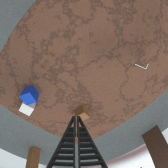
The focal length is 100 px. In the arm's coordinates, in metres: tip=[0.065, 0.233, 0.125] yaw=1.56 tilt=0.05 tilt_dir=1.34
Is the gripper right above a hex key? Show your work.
Hex key: pixel (141, 66)
Where the gripper would land: (72, 71)
Error right in the image ~ 0.198 m
Error up in the image ~ 0.015 m
Image right, in the arm's axes = (cos(yaw), sin(yaw)) = (cos(1.56), sin(1.56)) = (0.011, 1.000)
Image up, in the arm's axes = (-sin(yaw), cos(yaw)) = (-1.000, 0.011)
Move = error right * image right + error up * image up = 0.198 * (0.011, 1.000) + 0.015 * (-1.000, 0.011) = (-0.013, 0.198) m
Goal = tip + move = (0.065, 0.233) + (-0.013, 0.198) = (0.052, 0.431) m
Distance to move = sqrt((-0.013)**2 + 0.198**2) = 0.198 m
Lined up (within 0.02 m)? 0.198 >= 0.02, so no
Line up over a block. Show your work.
Block: pixel (82, 112)
Where the gripper would land: (72, 71)
Error right in the image ~ 0.024 m
Error up in the image ~ -0.120 m
Image right, in the arm's axes = (cos(yaw), sin(yaw)) = (cos(1.56), sin(1.56)) = (0.011, 1.000)
Image up, in the arm's axes = (-sin(yaw), cos(yaw)) = (-1.000, 0.011)
Move = error right * image right + error up * image up = 0.024 * (0.011, 1.000) + (-0.120) * (-1.000, 0.011) = (0.120, 0.023) m
Goal = tip + move = (0.065, 0.233) + (0.120, 0.023) = (0.185, 0.256) m
Distance to move = sqrt(0.120**2 + 0.023**2) = 0.122 m
Lined up to begin with (within 0.02 m)? 0.122 >= 0.02, so no
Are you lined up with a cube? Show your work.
Cube: pixel (30, 95)
Where the gripper would land: (72, 71)
Error right in the image ~ -0.113 m
Error up in the image ~ -0.043 m
Image right, in the arm's axes = (cos(yaw), sin(yaw)) = (cos(1.56), sin(1.56)) = (0.011, 1.000)
Image up, in the arm's axes = (-sin(yaw), cos(yaw)) = (-1.000, 0.011)
Move = error right * image right + error up * image up = -0.113 * (0.011, 1.000) + (-0.043) * (-1.000, 0.011) = (0.042, -0.113) m
Goal = tip + move = (0.065, 0.233) + (0.042, -0.113) = (0.107, 0.120) m
Distance to move = sqrt(0.042**2 + (-0.113)**2) = 0.121 m
Lined up (within 0.02 m)? 0.121 >= 0.02, so no
